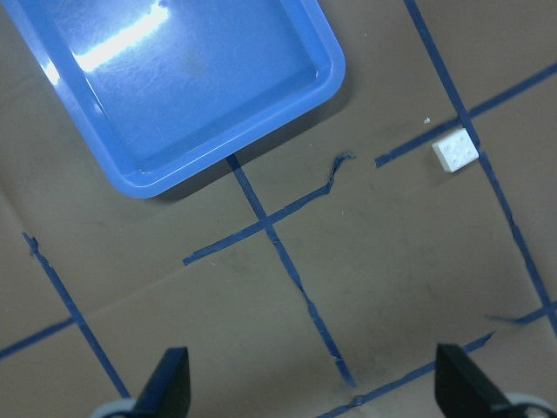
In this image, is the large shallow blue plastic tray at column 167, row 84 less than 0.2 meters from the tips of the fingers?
no
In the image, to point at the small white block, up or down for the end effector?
up
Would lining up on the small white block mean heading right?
yes
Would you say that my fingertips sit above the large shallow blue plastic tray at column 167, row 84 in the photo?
no
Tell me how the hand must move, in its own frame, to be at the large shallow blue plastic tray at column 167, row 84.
left 0.131 meters / up 0.157 meters / forward 0.282 meters
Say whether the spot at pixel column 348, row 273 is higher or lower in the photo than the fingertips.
higher
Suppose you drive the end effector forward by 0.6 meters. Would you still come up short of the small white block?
no
